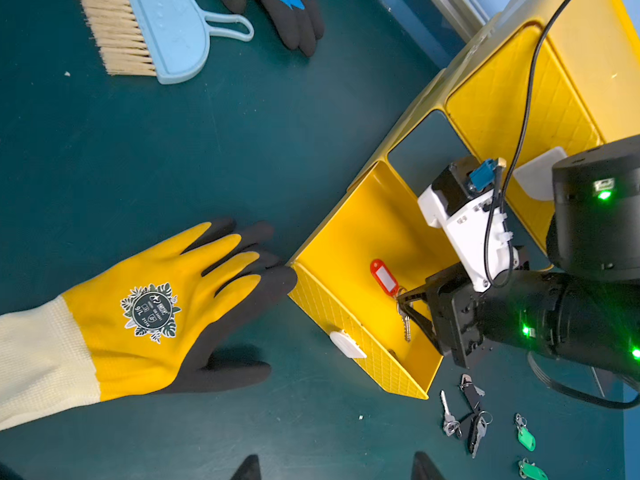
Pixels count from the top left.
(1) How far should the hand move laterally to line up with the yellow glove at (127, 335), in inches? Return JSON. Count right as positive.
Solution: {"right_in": -5.8}
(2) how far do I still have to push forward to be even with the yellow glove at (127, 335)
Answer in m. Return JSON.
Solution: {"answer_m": 0.111}
